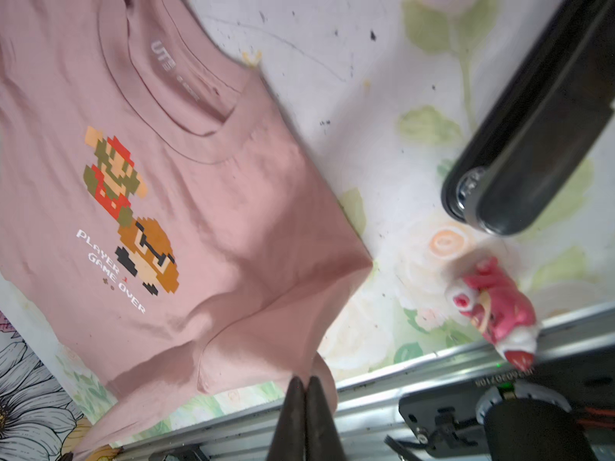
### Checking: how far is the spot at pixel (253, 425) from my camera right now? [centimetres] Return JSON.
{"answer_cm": 36.6}

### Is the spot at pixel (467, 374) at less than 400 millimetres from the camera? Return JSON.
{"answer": true}

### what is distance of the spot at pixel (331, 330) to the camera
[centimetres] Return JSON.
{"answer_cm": 26.6}

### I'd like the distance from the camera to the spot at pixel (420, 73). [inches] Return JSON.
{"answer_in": 7.0}

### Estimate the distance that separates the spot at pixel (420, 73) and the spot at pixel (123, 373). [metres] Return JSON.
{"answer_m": 0.621}

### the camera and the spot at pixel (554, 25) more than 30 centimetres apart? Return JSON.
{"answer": false}

